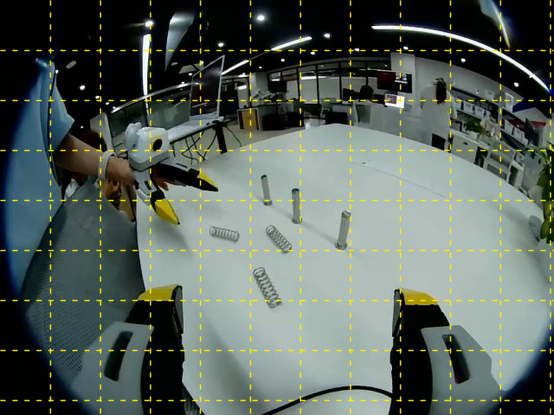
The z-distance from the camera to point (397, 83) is 212.9 cm.
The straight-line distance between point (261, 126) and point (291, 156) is 457.4 cm.
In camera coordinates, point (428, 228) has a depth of 25.0 cm.
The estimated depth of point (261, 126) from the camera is 457.6 cm.
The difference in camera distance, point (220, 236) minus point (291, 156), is -29.5 cm.
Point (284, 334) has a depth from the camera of 15.4 cm.
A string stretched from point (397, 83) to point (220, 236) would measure 356.5 cm.
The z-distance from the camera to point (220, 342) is 14.6 cm.
